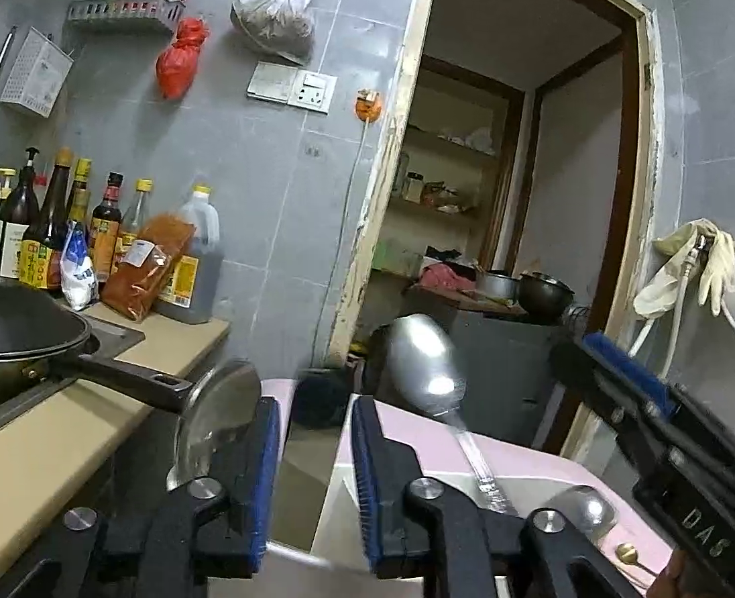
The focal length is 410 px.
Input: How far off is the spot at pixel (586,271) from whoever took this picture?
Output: 1.359m
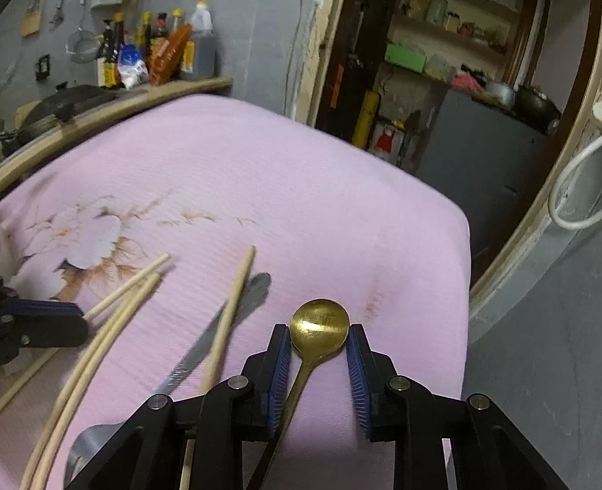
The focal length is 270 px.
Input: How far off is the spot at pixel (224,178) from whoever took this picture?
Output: 0.223m
